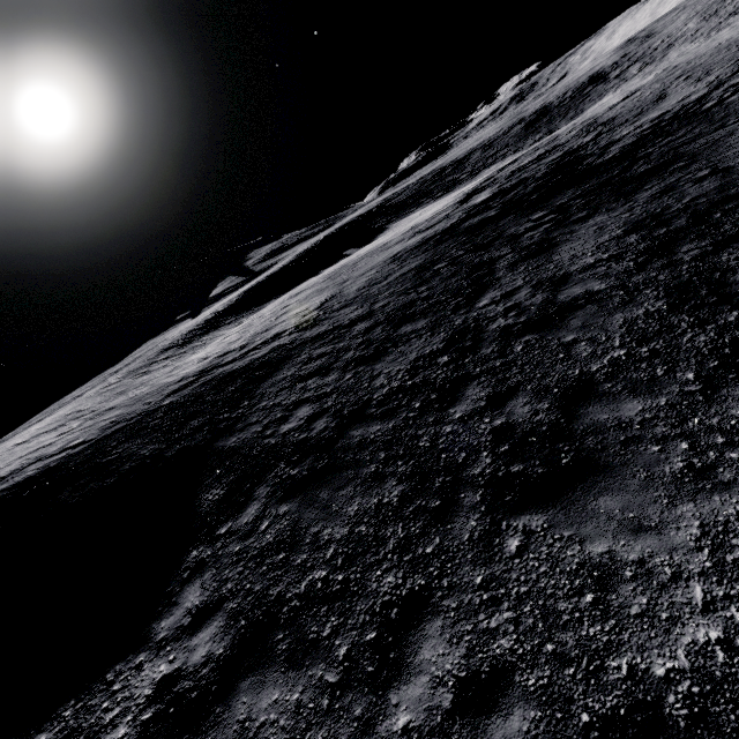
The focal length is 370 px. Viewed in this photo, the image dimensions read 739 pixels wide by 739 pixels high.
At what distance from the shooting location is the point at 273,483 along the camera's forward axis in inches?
289

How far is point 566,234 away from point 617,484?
895 cm

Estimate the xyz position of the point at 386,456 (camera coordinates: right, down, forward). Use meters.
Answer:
(0.29, 1.53, 6.48)

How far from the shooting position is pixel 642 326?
6.43 m

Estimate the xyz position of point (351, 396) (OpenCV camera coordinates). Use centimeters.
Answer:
(-42, 63, 859)

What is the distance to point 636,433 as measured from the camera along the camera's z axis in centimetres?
484

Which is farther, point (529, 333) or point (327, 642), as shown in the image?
point (529, 333)

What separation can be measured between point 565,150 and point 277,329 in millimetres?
17808

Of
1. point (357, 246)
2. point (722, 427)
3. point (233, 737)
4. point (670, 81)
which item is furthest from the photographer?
point (357, 246)

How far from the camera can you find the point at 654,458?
4480 millimetres

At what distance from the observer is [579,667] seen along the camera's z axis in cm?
330

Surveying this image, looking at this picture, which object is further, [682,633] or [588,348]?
[588,348]

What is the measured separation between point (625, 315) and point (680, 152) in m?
9.82

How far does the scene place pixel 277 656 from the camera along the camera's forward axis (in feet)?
15.0

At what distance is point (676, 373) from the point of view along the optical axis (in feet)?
17.5

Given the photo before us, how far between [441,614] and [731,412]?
14.0ft

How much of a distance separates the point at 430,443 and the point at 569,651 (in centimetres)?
326

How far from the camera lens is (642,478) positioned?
14.3 feet

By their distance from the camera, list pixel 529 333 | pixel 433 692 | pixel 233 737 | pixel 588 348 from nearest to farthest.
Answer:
1. pixel 433 692
2. pixel 233 737
3. pixel 588 348
4. pixel 529 333

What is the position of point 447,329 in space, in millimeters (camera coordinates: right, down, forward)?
(1966, -1005, 9320)

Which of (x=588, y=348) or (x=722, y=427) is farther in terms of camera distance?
(x=588, y=348)

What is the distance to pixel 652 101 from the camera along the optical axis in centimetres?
1895

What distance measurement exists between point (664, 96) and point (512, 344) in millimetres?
20859
